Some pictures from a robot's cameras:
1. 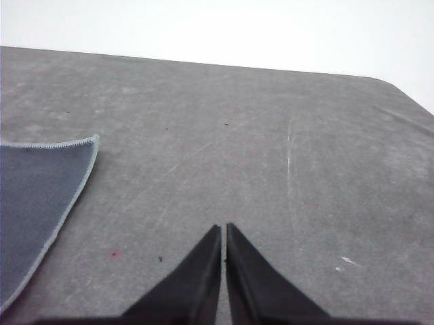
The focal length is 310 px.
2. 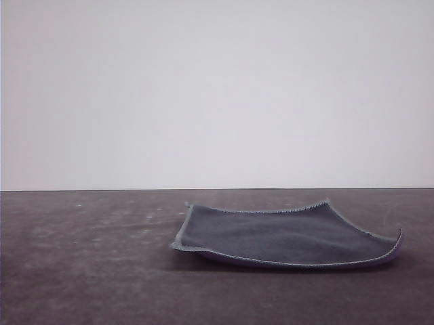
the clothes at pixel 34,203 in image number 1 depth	283 mm
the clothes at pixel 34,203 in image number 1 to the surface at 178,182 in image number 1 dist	134 mm
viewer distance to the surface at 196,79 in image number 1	592 mm
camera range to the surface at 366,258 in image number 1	265 mm
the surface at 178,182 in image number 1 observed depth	327 mm
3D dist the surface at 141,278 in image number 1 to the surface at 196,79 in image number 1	438 mm
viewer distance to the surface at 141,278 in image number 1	229 mm
